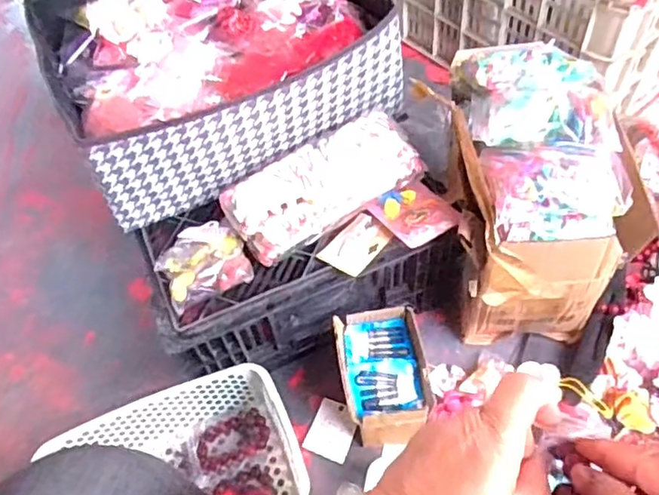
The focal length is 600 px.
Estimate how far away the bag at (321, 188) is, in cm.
71.1
